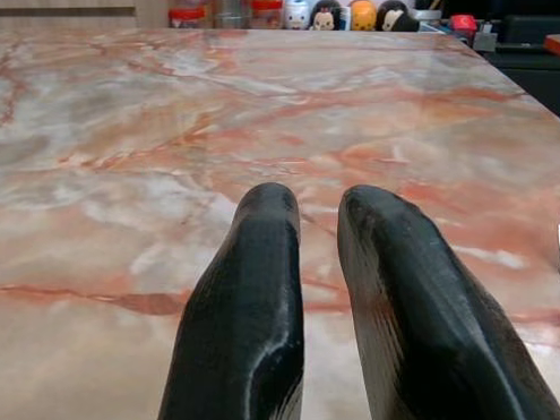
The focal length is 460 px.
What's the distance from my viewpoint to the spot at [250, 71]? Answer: It's roughly 0.609 m from the lens.
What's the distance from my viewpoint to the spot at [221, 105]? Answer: It's roughly 0.489 m from the lens.
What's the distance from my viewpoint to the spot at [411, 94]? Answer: It's roughly 0.531 m from the lens.
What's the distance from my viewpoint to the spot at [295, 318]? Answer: It's roughly 0.062 m from the lens.
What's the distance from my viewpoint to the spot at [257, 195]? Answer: It's roughly 0.093 m from the lens.
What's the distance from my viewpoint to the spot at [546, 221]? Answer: It's roughly 0.299 m from the lens.
